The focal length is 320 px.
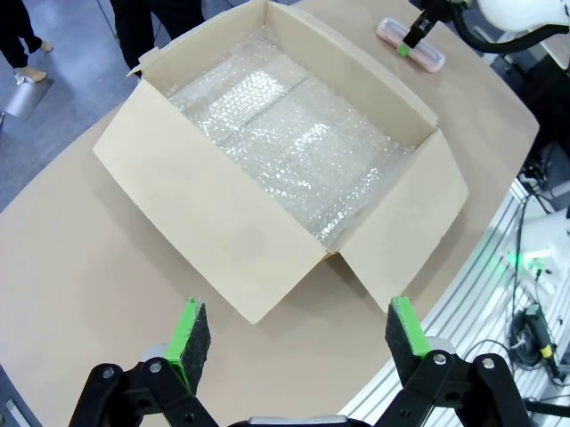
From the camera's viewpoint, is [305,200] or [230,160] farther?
[305,200]

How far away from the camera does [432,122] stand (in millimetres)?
441

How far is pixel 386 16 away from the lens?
627 millimetres

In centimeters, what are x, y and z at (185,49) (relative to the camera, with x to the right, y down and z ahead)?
(-14.8, -25.3, 42.3)

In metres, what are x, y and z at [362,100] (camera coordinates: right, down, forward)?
(0.129, -0.195, 0.498)

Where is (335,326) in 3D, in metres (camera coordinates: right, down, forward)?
(0.072, 0.154, 0.436)

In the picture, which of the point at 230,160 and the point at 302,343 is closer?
the point at 230,160

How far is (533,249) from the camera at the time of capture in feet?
2.12

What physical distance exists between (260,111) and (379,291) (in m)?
0.32

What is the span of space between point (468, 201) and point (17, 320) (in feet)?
2.61

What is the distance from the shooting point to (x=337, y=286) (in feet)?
1.48

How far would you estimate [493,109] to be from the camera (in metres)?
0.60

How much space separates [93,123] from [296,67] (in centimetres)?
135.4

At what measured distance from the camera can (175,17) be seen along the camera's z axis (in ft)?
3.01

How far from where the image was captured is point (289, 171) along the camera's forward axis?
18.70 inches

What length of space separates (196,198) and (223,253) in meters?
0.07

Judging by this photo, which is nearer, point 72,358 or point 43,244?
point 72,358

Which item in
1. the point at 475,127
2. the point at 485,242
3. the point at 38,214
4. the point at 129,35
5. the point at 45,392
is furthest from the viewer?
the point at 129,35

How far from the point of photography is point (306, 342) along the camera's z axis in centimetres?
42.5

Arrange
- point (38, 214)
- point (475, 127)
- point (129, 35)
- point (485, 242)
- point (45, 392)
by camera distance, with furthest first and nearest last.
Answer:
1. point (129, 35)
2. point (485, 242)
3. point (475, 127)
4. point (38, 214)
5. point (45, 392)

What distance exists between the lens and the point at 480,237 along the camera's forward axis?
50.9 centimetres

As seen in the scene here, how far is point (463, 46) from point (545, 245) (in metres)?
0.54

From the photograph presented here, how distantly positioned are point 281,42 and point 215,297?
43.8 centimetres
